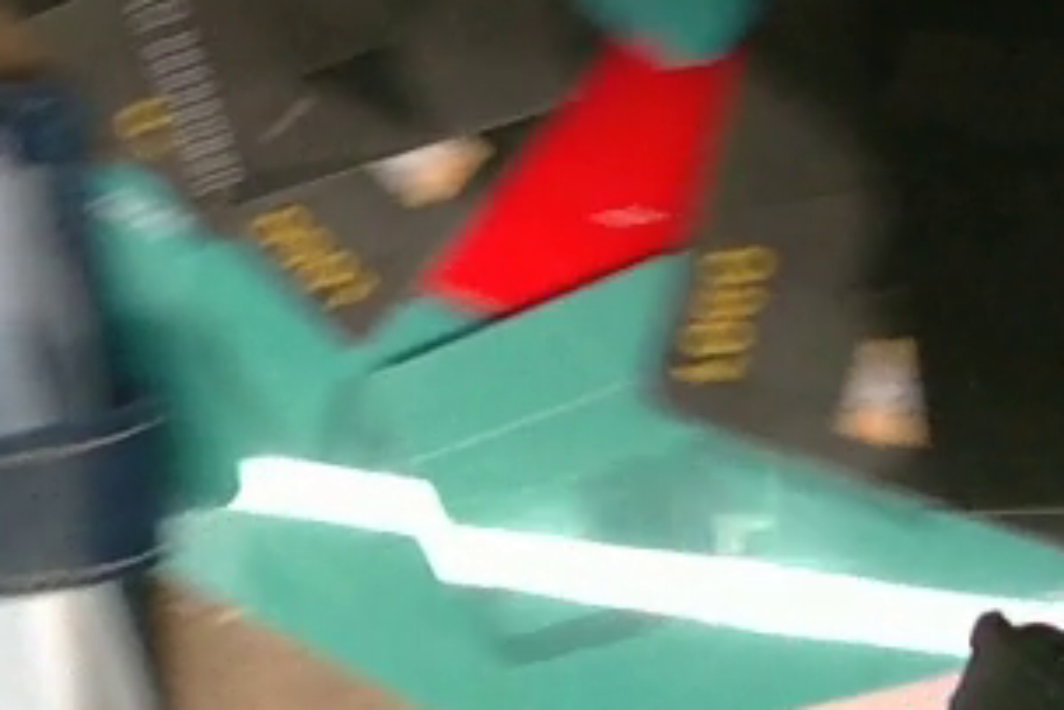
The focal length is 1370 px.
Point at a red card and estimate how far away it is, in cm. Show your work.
Position in the image: (600, 197)
Endpoints: (517, 310), (703, 65)
Size in pixels = sqrt((703 - 517)^2 + (310 - 65)^2) = 308 px
True size ≈ 3.6 cm
Distance from the camera = focal length * true size / size in pixels = 1370 * 3.6 / 308 = 16.0 cm
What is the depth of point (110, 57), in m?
0.178
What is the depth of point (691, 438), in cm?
15.6
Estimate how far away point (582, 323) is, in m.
0.159
